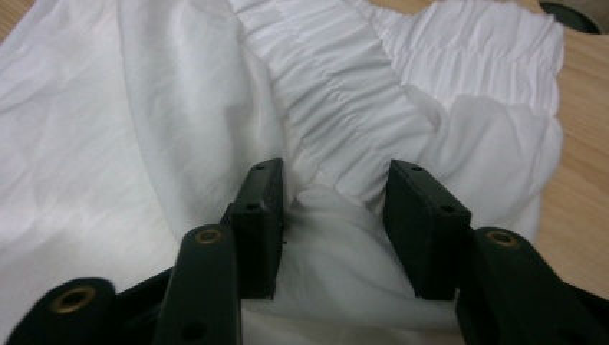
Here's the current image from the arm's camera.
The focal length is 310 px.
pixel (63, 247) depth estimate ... 9 centimeters
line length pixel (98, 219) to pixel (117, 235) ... 1 centimeter
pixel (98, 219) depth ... 10 centimeters
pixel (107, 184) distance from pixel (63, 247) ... 2 centimeters
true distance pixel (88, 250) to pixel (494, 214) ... 13 centimeters
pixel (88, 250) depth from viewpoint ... 9 centimeters
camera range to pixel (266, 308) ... 8 centimeters
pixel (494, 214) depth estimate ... 10 centimeters
